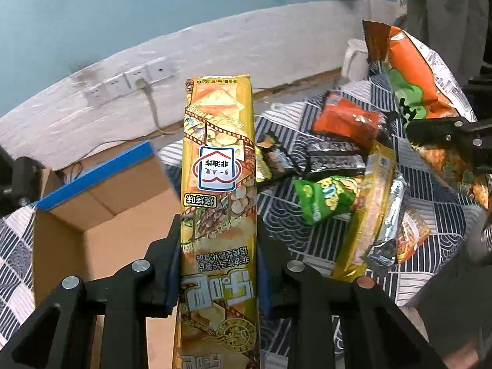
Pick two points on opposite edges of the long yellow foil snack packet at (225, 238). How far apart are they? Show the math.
Actual size: about 3.1 cm
Opposite edges: (180, 238), (256, 238)
Size in the image = 256 - 180 = 76 px
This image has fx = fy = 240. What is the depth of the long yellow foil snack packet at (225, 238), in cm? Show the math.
Distance = focal length * actual size / size in the image = 240 * 3.1 / 76 = 9.8 cm
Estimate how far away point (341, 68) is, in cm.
104.9
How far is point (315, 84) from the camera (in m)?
1.053
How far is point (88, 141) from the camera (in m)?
0.902
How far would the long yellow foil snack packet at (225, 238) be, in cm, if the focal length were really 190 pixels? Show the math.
Distance = focal length * actual size / size in the image = 190 * 3.1 / 76 = 7.8 cm
